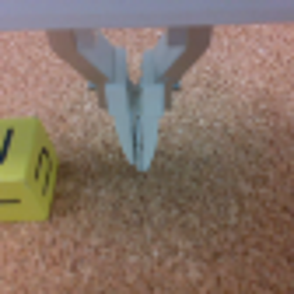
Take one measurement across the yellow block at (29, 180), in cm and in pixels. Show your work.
True span ≈ 4.6 cm
Endpoints: (29, 117), (29, 218)
Span in pixels = 218 - 117 = 101 px
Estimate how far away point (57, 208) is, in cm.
17.7
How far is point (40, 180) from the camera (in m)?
0.166
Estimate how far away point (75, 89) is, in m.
0.230
